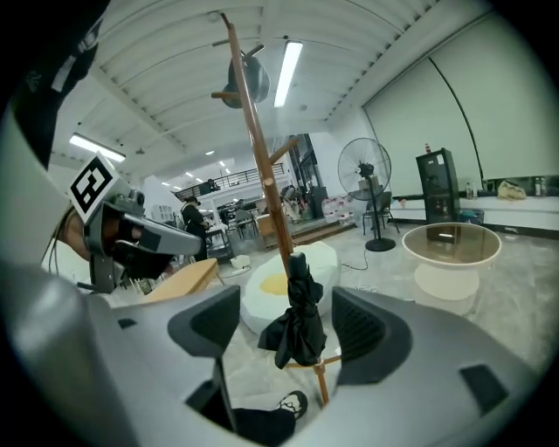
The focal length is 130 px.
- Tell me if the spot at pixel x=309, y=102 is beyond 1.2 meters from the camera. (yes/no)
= yes
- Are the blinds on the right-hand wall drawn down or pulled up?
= They are mostly drawn down, with a small gap left at the bottom.
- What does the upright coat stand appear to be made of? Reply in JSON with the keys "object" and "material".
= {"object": "coat stand", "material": "wood"}
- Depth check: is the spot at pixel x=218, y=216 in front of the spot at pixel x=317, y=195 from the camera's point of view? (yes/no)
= no
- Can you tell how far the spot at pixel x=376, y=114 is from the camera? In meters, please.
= 1.93
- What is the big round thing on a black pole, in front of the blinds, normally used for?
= Blowing air to cool people
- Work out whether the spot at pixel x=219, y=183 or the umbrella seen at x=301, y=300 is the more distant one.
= spot at pixel x=219, y=183
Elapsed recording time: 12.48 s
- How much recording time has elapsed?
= 12.48 seconds
